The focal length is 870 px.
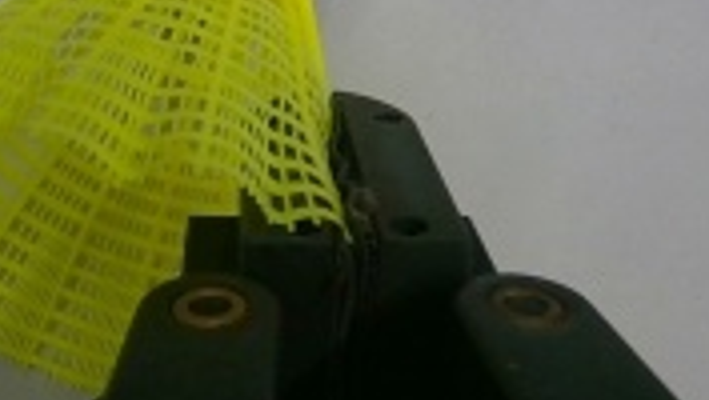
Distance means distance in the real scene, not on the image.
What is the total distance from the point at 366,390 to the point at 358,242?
14mm

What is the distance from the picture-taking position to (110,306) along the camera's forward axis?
97 millimetres

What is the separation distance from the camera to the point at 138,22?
85mm

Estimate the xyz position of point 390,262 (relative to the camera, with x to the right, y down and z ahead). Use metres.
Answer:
(0.003, 0.006, 0.081)

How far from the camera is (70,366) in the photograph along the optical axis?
0.096 metres

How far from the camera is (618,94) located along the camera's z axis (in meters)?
0.142

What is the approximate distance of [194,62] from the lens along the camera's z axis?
3.34 inches

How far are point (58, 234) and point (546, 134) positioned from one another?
76 mm

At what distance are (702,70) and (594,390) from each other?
9.4 cm

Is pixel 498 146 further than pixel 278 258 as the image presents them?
Yes

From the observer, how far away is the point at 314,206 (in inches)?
3.43

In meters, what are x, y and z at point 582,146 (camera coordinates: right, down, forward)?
(0.034, -0.009, 0.138)

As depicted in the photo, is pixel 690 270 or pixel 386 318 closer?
pixel 386 318

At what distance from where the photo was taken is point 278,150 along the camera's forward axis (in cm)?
8.9

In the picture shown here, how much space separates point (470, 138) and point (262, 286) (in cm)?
6.2

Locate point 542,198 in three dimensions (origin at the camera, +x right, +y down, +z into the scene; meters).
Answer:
(0.028, -0.001, 0.135)

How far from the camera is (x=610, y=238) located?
0.136m

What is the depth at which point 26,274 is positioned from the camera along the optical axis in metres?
0.096

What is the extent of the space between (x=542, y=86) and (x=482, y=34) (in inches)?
0.48
